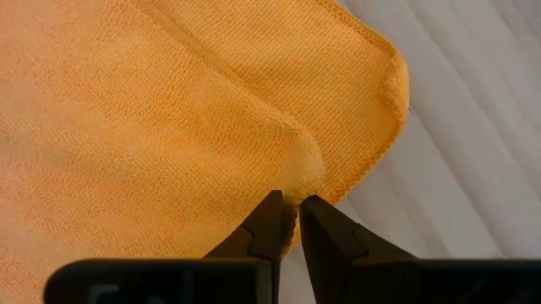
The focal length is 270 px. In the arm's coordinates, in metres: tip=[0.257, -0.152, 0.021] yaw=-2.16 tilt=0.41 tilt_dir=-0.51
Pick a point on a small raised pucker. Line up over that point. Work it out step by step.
Small raised pucker: at (302, 172)
Where the gripper would land: (295, 199)
Gap right in the picture ≈ 0.003 m
Gap up in the picture ≈ 0.010 m
Picture right, in the arm's axes = (cos(yaw), sin(yaw)) = (cos(-2.16), sin(-2.16)) = (-0.556, -0.831)
Picture up, in the arm's axes = (-sin(yaw), cos(yaw)) = (0.831, -0.556)
Move = gap right * picture right + gap up * picture up = 0.003 * (-0.556, -0.831) + 0.010 * (0.831, -0.556) = (0.007, -0.008) m
New position = tip + move = (0.257, -0.152) + (0.007, -0.008) = (0.264, -0.160) m
Length of the move = sqrt(0.007^2 + (-0.008)^2) = 0.011 m
Lined up before moving (within 0.02 m)? 0.011 < 0.02, so yes
